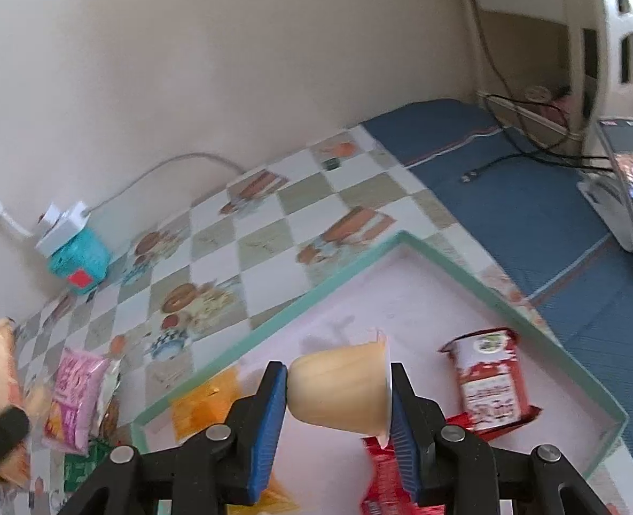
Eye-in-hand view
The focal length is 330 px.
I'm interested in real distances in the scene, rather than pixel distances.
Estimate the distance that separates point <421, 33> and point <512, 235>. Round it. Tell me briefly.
~38 centimeters

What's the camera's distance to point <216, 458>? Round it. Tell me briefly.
About 6 centimeters.

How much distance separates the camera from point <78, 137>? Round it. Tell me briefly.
That's 37 centimeters.

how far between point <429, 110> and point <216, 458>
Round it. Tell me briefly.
Roughly 54 centimeters in a straight line.

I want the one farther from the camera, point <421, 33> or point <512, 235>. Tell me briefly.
Point <421, 33> is the more distant one.

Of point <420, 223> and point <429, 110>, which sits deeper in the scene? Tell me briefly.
Farther: point <429, 110>

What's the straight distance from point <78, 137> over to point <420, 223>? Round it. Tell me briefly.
Around 49 centimeters, point to point.

